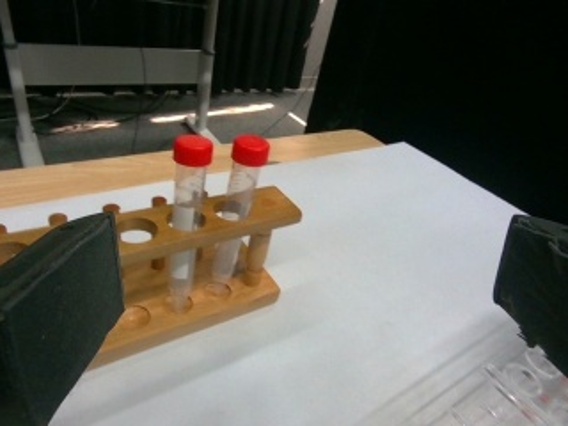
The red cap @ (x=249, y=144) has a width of 20 mm.
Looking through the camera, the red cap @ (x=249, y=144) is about 212 mm away.
